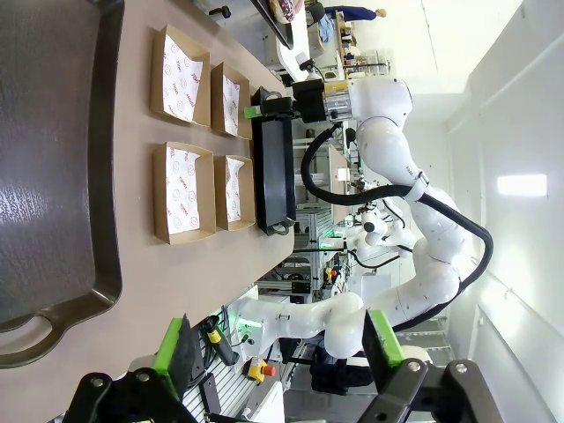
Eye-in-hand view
camera range to pixel <511, 95>: 2.43 m
closer one (pixel <454, 45>, pixel <234, 52>): pixel <234, 52>
pixel <63, 29> depth (from camera): 0.25 m
viewer distance to pixel <436, 135>: 4.47 m
